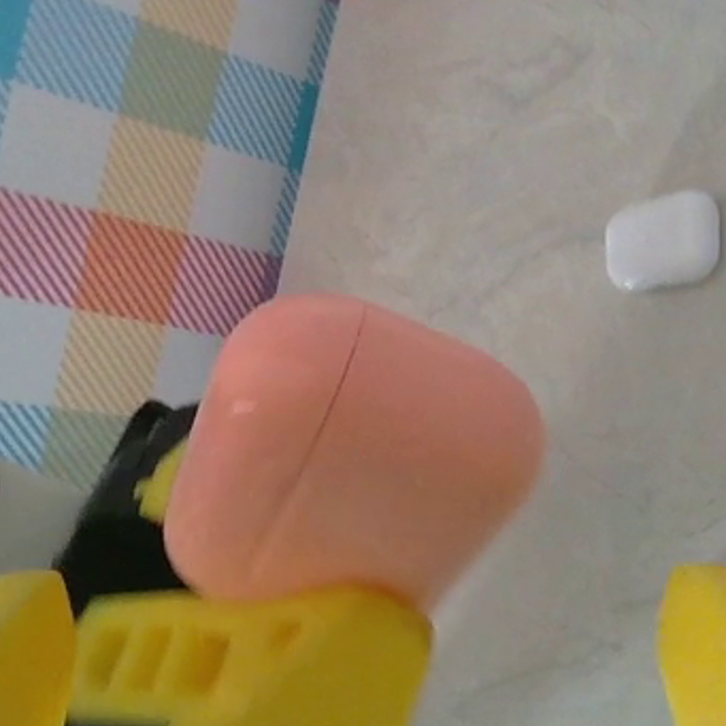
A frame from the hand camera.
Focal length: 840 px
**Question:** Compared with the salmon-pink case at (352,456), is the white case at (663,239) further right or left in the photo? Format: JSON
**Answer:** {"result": "right"}

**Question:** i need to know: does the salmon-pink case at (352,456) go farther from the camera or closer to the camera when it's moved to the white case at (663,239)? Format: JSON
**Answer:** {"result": "farther"}

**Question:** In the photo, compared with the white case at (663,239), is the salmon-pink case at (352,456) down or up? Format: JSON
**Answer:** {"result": "down"}

